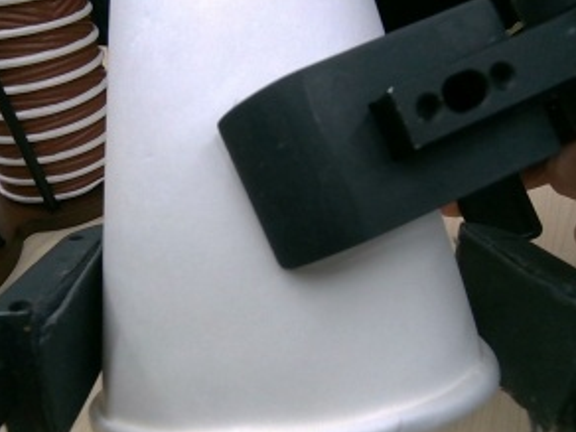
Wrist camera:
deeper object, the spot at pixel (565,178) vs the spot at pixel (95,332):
spot at pixel (565,178)
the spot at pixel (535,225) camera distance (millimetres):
131
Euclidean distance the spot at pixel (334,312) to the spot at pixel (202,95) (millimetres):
39
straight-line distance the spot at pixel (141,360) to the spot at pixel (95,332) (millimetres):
17
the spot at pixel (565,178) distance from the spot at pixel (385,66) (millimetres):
87
